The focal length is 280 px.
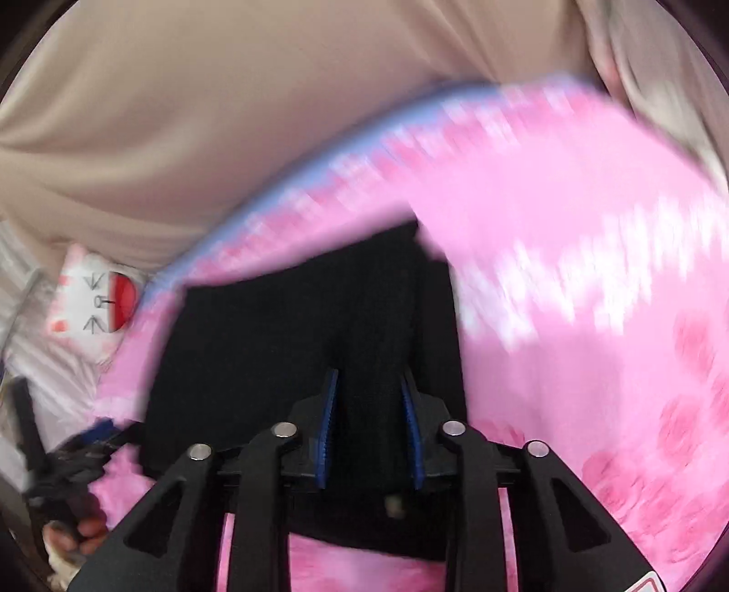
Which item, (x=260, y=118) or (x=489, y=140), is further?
(x=260, y=118)

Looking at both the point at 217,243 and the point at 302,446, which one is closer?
the point at 302,446

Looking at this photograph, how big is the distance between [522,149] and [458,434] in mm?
262

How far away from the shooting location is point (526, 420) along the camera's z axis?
103mm

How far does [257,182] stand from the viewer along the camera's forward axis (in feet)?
1.488

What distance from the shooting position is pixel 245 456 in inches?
2.45

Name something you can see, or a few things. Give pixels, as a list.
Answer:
- black pants [292, 346]

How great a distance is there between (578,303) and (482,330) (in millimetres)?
55

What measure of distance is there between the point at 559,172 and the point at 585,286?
0.118m

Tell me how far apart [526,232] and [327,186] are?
287 millimetres

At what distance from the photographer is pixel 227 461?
65mm

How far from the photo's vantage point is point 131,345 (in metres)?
0.536

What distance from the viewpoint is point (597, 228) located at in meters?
0.127

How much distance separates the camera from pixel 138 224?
1.599ft

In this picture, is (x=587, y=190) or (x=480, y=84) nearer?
(x=587, y=190)

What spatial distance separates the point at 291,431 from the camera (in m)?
0.073

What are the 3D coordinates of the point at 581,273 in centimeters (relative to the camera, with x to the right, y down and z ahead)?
(11.7, -1.8, 12.1)

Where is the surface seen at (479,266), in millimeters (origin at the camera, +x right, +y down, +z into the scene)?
(69, -25, 163)
